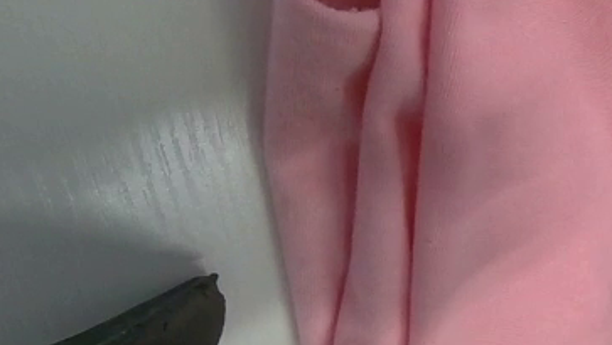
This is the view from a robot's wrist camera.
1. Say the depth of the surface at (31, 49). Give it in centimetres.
~11.6 cm.
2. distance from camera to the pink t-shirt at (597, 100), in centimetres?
~14.4 cm.
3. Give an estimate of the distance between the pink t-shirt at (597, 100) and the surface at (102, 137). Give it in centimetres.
~9.5 cm.
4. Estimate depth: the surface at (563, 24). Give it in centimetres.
~13.0 cm.
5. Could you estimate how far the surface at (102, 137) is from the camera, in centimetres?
~12.8 cm.
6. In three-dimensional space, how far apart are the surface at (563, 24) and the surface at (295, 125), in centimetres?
~5.4 cm.
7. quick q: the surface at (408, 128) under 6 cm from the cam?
No.
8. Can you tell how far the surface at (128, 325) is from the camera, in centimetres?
~12.1 cm.
